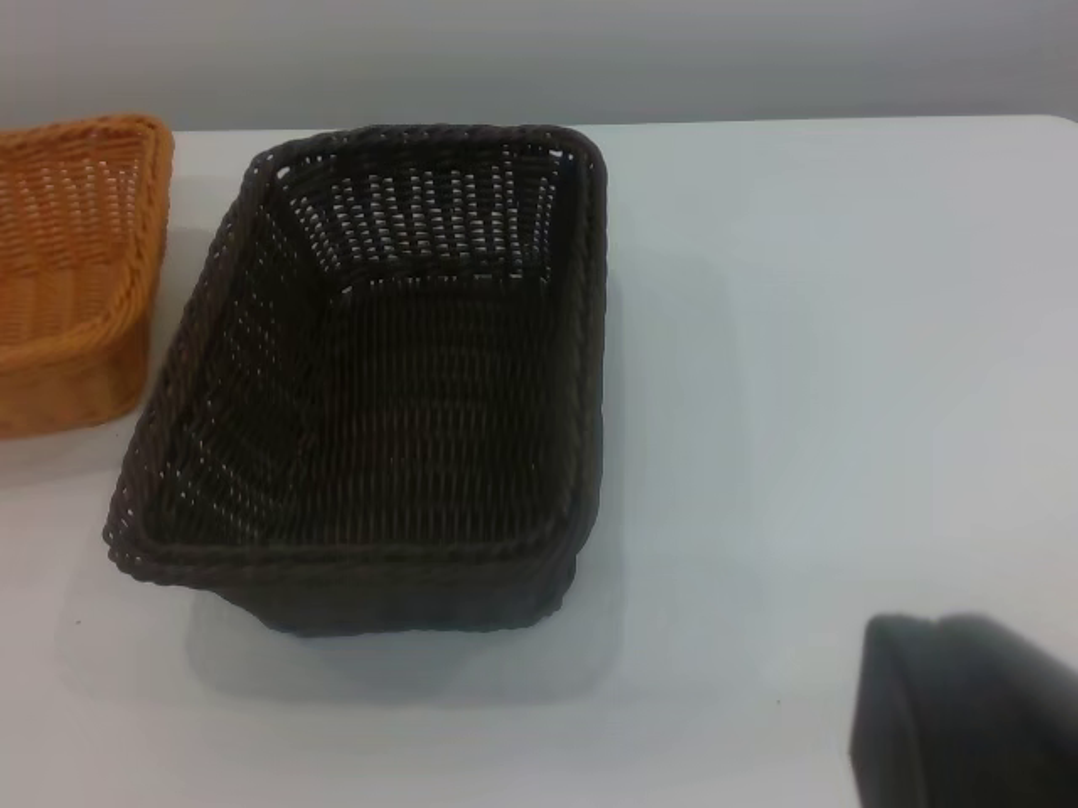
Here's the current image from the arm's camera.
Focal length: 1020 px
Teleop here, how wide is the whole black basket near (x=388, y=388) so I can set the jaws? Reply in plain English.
Somewhere near 18.9 cm.
